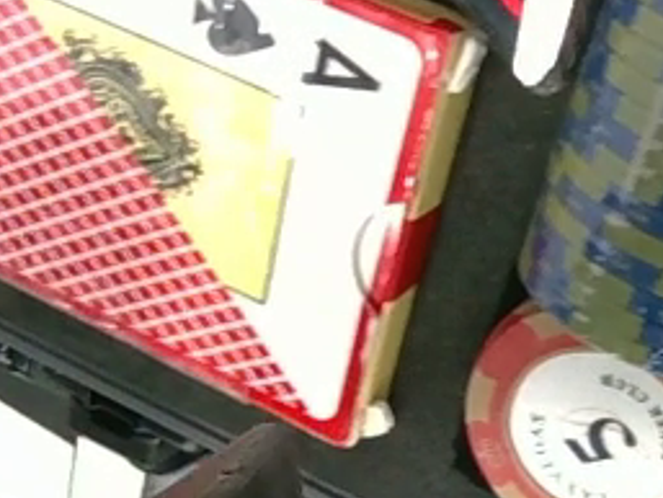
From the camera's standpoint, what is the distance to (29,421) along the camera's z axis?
304 mm

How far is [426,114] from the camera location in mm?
141

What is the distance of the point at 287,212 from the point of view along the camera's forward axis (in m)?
0.157

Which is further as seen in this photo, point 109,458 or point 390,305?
point 109,458

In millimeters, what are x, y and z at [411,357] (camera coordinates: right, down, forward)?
(12, 16, 165)

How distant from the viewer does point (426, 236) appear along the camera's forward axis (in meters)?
0.155

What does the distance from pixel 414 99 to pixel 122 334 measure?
0.216 feet

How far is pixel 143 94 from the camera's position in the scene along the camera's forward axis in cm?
16.3

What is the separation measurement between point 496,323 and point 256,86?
0.151 ft

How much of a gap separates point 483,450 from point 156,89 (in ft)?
0.225

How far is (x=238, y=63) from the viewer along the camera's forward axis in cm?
15.3

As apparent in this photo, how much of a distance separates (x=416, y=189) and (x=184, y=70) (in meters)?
0.036

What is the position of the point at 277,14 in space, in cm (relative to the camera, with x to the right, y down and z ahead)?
(-0.6, -3.0, 14.7)

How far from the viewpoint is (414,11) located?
0.457 ft

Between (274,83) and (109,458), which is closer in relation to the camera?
(274,83)

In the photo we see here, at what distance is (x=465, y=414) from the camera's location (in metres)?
0.165

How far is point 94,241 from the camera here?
17.7 centimetres

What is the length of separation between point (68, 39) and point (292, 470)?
6.9 centimetres

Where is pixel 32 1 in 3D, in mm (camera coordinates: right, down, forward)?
(-40, -34, 167)
